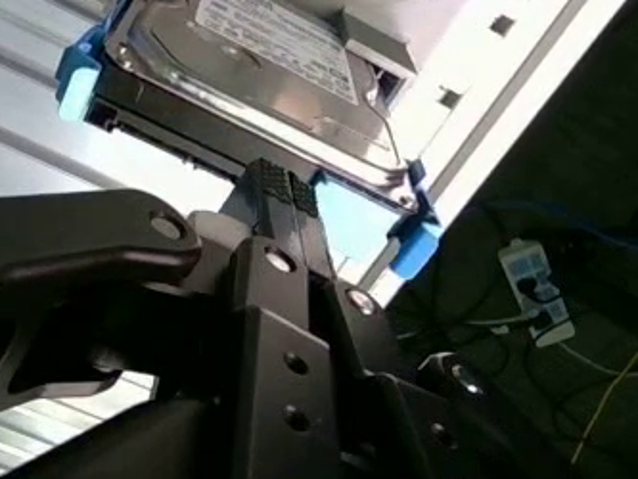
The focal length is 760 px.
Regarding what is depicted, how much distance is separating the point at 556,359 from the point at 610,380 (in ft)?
0.412

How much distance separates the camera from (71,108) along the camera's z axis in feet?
0.629

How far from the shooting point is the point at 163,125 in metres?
0.208

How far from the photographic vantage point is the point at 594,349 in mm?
1522

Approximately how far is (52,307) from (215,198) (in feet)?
0.982

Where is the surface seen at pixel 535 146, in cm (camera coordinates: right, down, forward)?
(34.8, -15.1, 130.3)

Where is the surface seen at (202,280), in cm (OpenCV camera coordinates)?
(-1.8, 0.6, 11.7)

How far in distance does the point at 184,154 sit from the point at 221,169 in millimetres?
11

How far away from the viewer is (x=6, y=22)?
34.0cm

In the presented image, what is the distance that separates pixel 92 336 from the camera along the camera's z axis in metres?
0.105

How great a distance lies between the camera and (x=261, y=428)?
0.262 ft

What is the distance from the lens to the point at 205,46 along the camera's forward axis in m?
0.230

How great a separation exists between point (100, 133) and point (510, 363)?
1.292m

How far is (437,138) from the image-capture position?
0.387 meters

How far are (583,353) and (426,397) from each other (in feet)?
4.977

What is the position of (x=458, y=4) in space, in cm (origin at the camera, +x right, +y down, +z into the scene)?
(6.0, -10.3, 34.5)

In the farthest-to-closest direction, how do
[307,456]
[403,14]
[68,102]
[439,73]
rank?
[439,73], [403,14], [68,102], [307,456]

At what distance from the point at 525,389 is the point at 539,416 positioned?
84 mm

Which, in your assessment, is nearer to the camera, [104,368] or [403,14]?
[104,368]

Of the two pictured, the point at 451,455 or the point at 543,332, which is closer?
the point at 451,455

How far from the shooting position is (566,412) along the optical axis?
5.292 feet

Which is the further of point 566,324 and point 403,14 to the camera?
point 566,324

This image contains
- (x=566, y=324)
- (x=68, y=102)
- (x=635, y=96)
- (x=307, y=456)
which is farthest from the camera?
(x=566, y=324)
